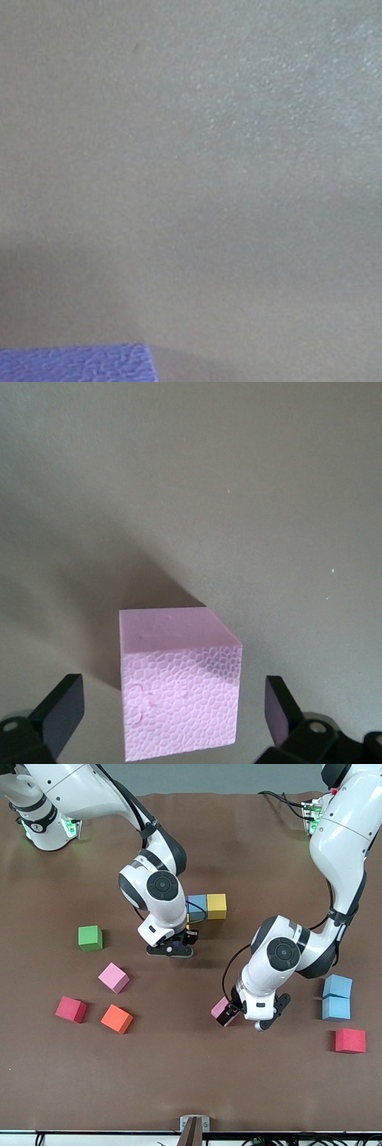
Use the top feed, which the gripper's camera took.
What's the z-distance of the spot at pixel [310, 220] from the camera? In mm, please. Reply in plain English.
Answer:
The distance between the lens and the spot at pixel [310, 220] is 199 mm.
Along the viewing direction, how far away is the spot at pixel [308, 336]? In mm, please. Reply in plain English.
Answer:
The spot at pixel [308, 336] sits 200 mm from the camera.
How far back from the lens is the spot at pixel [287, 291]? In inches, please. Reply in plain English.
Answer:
The spot at pixel [287, 291] is at a depth of 7.8 in.
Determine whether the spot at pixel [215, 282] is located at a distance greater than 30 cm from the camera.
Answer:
No
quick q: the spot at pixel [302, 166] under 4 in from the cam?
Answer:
No
